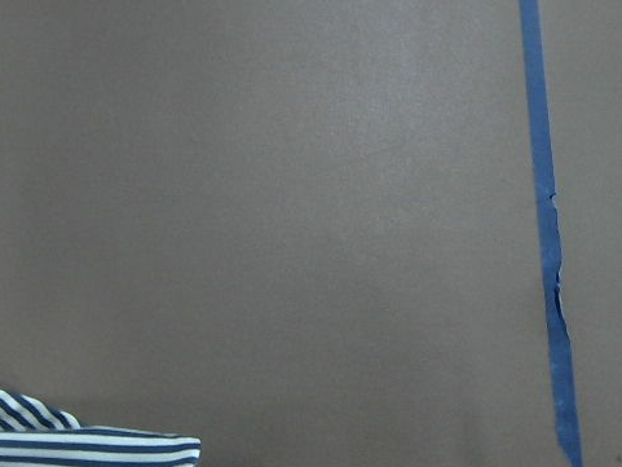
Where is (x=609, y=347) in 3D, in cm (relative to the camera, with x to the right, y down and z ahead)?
(13.8, 5.3, 28.5)

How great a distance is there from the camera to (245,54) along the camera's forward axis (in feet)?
1.025

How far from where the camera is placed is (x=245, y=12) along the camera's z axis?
0.319 metres

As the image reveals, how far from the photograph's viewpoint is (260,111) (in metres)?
0.305

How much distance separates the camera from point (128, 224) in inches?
11.29

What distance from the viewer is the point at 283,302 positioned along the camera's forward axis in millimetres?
282

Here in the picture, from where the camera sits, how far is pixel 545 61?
0.320m

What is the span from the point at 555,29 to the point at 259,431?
25.8 centimetres

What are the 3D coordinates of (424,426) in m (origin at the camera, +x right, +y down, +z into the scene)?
(0.051, 0.086, 0.271)

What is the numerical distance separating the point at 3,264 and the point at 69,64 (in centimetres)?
10.9

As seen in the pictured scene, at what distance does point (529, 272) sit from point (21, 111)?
0.869 ft

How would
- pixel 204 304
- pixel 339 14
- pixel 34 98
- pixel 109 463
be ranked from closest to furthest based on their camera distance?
pixel 109 463 → pixel 204 304 → pixel 34 98 → pixel 339 14

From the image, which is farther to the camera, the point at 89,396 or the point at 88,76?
the point at 88,76

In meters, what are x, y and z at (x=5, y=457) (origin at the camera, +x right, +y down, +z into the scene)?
(-0.129, 0.094, 0.250)

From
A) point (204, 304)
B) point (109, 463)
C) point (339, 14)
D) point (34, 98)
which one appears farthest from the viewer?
point (339, 14)

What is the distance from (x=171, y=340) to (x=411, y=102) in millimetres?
169

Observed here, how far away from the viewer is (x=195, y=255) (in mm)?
285

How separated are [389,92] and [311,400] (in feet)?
0.522

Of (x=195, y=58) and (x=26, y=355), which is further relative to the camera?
(x=195, y=58)

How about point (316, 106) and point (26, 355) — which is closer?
point (26, 355)

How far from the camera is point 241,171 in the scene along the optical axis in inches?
11.67

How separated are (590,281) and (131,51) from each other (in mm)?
258

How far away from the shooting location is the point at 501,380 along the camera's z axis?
27.8 cm
